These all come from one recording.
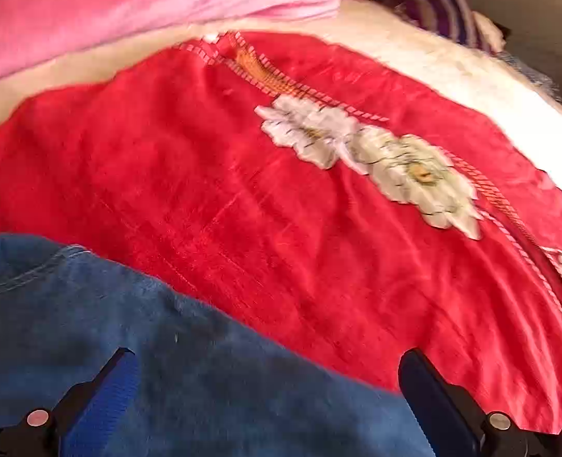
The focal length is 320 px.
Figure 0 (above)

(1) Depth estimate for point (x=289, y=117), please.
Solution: 27.7 centimeters
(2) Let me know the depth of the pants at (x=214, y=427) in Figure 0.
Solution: 11.1 centimeters
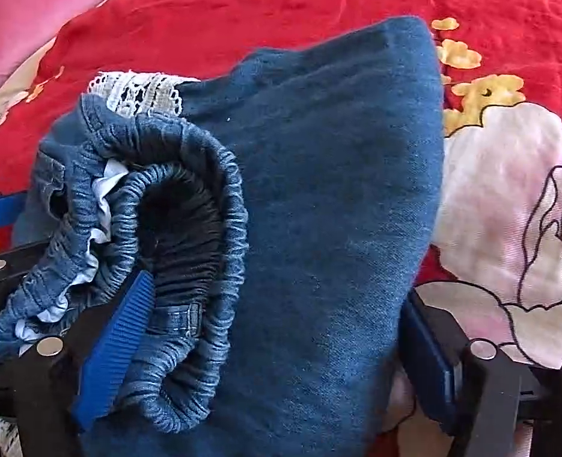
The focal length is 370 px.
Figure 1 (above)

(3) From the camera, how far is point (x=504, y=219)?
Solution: 10.3 centimeters
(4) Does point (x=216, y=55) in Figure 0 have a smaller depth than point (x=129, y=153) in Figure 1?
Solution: No
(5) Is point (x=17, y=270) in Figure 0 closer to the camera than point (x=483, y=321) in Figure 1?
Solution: No
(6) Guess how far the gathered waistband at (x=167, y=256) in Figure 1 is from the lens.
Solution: 11.3 centimeters
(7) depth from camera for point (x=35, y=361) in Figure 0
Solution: 10.1 centimeters
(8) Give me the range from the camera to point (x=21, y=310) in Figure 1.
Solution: 9.6 centimeters
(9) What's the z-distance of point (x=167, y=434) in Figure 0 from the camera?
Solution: 10.6 centimeters
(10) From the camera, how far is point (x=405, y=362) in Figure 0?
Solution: 9.9 centimeters
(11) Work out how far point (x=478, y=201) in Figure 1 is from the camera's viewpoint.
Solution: 10.9 centimeters
